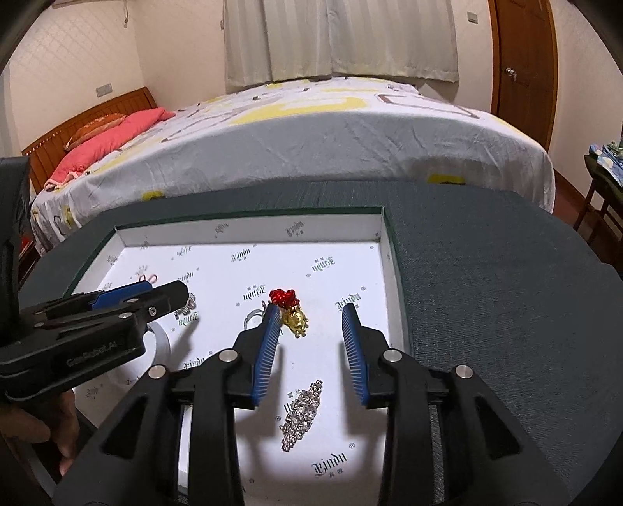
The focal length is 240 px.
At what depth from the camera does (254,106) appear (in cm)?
56.1

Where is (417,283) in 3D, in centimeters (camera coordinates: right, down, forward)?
(8.5, 2.6, 17.7)

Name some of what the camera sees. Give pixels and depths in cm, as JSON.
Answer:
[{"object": "bed", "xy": [312, 129], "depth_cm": 33.6}, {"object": "red-and-gold charm", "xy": [292, 311], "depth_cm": 15.7}, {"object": "dark worktop", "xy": [487, 280], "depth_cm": 16.6}]

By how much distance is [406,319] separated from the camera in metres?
0.118

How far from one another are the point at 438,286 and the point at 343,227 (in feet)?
0.308

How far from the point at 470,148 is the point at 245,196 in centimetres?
36.7

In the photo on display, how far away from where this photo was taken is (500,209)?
0.249 m

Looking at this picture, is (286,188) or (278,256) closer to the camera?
(278,256)

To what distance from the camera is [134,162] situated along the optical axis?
421 mm

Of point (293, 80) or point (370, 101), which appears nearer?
point (370, 101)

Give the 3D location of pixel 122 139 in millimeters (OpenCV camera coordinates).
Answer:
(-1028, -608, 894)

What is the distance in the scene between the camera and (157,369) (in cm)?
6.4

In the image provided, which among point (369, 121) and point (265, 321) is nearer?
point (265, 321)

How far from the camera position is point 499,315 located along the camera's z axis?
0.139 m

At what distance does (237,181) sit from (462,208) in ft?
1.159

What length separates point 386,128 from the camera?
314mm

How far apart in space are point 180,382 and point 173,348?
0.342 feet

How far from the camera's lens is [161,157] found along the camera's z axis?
1.319 feet
